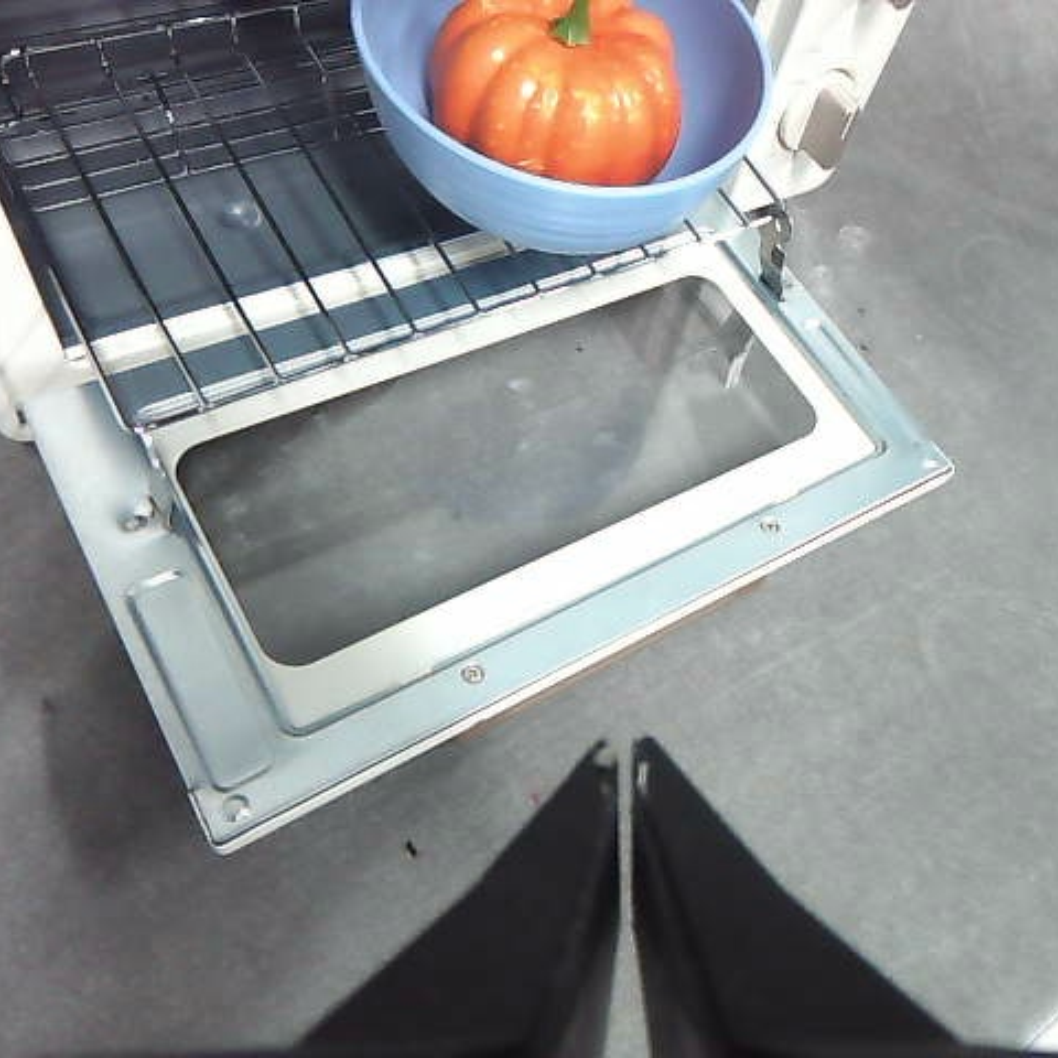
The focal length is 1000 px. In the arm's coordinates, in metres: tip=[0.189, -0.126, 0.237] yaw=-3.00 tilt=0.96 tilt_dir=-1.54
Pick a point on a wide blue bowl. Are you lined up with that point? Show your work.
Wide blue bowl: at (721, 56)
Spot straight below the gripper: (512, 1029)
Gap right in the picture: about 0.043 m
Gap up in the picture: about 0.283 m
Picture right, in the arm's axes = (cos(yaw), sin(yaw)) = (cos(-3.00), sin(-3.00)) = (-0.990, -0.141)
Picture up, in the arm's axes = (-sin(yaw), cos(yaw)) = (0.141, -0.990)
Move = gap right * picture right + gap up * picture up = 0.043 * (-0.990, -0.141) + 0.283 * (0.141, -0.990) = (-0.003, -0.286) m
Target = tip + move = (0.189, -0.126) + (-0.003, -0.286) = (0.186, -0.412) m
Distance to move = sqrt((-0.003)^2 + (-0.286)^2) = 0.286 m
Lined up (within 0.02 m)? 0.286 >= 0.02, so no
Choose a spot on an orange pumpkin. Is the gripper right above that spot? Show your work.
Orange pumpkin: at (569, 98)
Spot straight below the gripper: (512, 1029)
Gap right in the picture: about -0.008 m (measured in the arm's xy plane; from this camera angle, the point appears right of the landing spot)
Gap up in the picture: about 0.232 m
Picture right, in the arm's axes = (cos(yaw), sin(yaw)) = (cos(-3.00), sin(-3.00)) = (-0.990, -0.141)
Picture up, in the arm's axes = (-sin(yaw), cos(yaw)) = (0.141, -0.990)
Move = gap right * picture right + gap up * picture up = -0.008 * (-0.990, -0.141) + 0.232 * (0.141, -0.990) = (0.041, -0.229) m
Target = tip + move = (0.189, -0.126) + (0.041, -0.229) = (0.230, -0.355) m
Distance to move = sqrt(0.041^2 + (-0.229)^2) = 0.233 m
Lined up (within 0.02 m)? 0.233 >= 0.02, so no
